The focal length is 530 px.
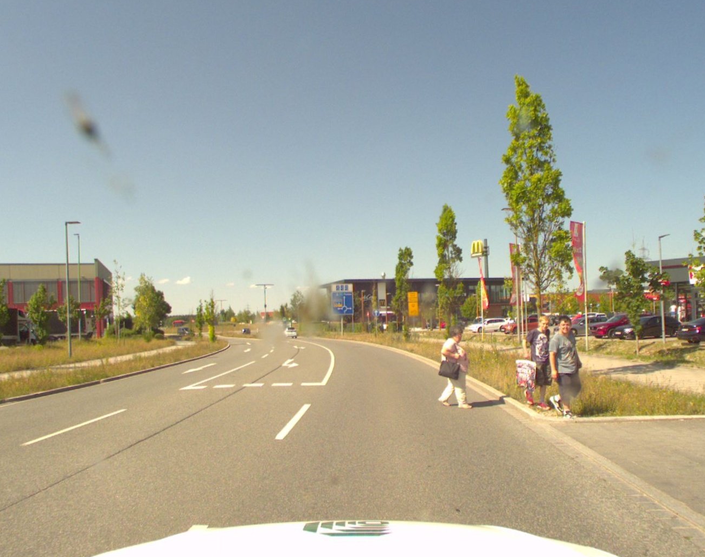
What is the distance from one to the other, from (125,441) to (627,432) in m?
6.67

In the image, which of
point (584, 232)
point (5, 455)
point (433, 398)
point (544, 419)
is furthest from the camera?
point (584, 232)

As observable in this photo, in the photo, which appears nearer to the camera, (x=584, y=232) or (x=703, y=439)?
(x=703, y=439)

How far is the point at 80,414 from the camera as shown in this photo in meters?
9.72

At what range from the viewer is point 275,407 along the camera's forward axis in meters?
9.52

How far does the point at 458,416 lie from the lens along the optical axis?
848cm

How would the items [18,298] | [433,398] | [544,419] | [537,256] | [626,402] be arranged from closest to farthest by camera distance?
[544,419]
[626,402]
[433,398]
[537,256]
[18,298]

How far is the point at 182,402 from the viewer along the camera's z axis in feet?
34.4

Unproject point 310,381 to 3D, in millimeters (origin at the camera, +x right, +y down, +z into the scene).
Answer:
(-1150, 2738, 13869)

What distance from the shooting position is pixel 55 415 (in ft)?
32.2

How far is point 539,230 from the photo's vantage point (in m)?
13.2

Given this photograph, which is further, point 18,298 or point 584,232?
point 18,298

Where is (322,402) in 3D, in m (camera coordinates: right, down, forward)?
(-0.62, 2.40, 10.14)

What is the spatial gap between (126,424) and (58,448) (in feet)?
5.32

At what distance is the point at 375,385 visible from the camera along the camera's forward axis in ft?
42.1

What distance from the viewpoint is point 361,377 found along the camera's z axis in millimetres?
14717

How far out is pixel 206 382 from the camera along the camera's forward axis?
14.4m

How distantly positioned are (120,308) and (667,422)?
40165 mm

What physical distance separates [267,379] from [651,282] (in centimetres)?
1925

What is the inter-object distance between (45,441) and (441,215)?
1941 centimetres

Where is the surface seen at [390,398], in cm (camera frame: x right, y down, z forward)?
(73, 241, 1049)

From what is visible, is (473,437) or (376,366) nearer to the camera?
(473,437)

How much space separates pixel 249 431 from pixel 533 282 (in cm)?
822
